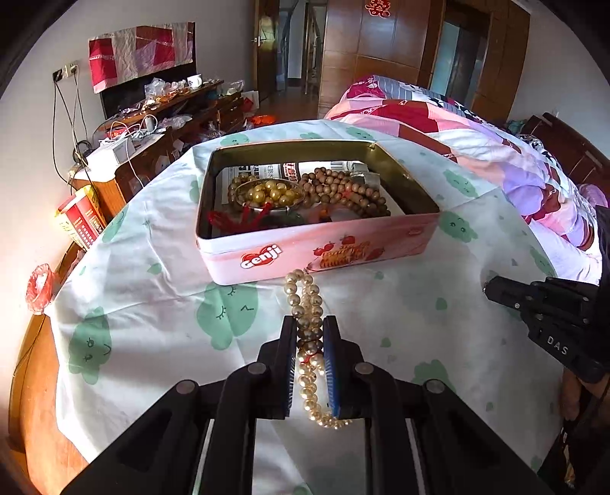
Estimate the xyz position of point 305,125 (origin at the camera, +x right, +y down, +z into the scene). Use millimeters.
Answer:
(-3, -244, 365)

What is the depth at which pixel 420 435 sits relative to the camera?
52 millimetres

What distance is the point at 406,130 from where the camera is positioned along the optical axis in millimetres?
512

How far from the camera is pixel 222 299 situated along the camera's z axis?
6.35 inches

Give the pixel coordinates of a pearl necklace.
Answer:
(305, 305)

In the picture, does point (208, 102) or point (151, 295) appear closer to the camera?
point (151, 295)

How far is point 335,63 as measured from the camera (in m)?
2.06

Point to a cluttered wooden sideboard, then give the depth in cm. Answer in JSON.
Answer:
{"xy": [164, 122], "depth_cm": 94.5}

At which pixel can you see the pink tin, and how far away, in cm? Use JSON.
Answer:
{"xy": [324, 247], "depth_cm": 16.5}

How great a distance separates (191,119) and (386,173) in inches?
54.85

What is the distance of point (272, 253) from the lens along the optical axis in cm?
15.6

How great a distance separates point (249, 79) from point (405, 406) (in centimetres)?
325.1

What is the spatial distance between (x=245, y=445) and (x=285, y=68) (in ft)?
15.83

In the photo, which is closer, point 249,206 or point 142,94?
point 249,206

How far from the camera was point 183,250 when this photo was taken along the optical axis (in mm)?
184

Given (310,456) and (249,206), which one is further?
(249,206)

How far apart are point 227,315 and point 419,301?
0.479 feet

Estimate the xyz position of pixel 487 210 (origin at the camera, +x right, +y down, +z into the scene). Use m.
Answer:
(0.256, -0.074, 0.255)

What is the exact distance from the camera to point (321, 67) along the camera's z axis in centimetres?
216.4

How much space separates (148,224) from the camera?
0.19 metres
